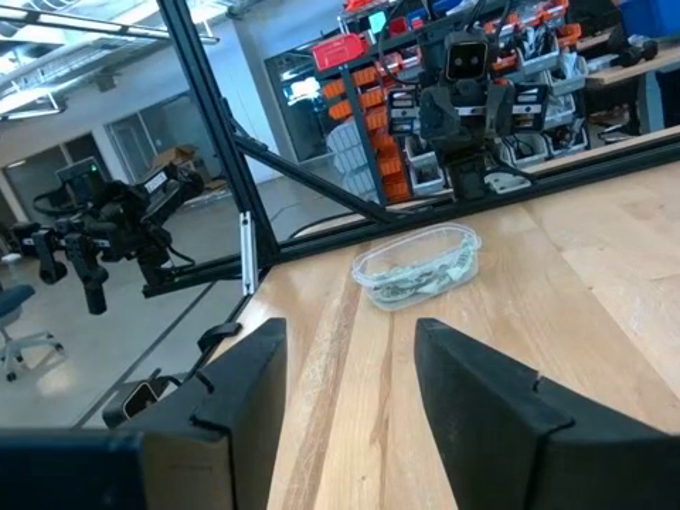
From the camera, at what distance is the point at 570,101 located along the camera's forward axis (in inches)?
78.14

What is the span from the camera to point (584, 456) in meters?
0.054

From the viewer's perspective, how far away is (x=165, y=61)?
500.4 cm

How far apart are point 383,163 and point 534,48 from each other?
1.029 meters

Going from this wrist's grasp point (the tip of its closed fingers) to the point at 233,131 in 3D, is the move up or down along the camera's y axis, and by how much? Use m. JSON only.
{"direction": "up", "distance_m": 0.224}

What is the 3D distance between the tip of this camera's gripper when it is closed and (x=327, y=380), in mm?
339

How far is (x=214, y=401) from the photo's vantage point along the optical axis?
65mm

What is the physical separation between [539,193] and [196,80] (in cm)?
55.3

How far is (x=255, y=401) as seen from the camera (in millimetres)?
71

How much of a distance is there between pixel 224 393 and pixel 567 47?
2332 mm

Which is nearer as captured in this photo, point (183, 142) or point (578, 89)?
point (578, 89)

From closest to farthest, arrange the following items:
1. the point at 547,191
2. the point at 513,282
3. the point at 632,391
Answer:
1. the point at 632,391
2. the point at 513,282
3. the point at 547,191

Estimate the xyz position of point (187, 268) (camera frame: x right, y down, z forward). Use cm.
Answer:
(-31.1, 2.7, 91.9)

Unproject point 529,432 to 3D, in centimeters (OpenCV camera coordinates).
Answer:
(2.5, 2.4, 6.4)

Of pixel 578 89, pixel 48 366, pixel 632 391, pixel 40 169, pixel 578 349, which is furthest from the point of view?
pixel 40 169

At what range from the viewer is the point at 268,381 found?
0.260 ft

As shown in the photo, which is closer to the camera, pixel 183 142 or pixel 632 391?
pixel 632 391

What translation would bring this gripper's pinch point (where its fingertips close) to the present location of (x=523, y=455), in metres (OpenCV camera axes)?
(0.022, 0.008, -0.044)

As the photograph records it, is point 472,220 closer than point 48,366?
Yes

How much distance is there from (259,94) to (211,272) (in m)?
4.646

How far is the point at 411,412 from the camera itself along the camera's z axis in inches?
14.13

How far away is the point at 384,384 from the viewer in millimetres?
403

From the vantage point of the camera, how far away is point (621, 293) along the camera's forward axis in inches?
16.53

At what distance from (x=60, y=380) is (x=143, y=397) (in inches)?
117.26

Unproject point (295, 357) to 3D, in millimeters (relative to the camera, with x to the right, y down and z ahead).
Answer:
(-49, 110, 492)

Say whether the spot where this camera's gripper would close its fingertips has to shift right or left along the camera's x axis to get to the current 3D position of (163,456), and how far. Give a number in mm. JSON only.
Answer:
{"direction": "left", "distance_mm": 18}

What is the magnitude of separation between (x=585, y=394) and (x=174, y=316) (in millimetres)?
3279
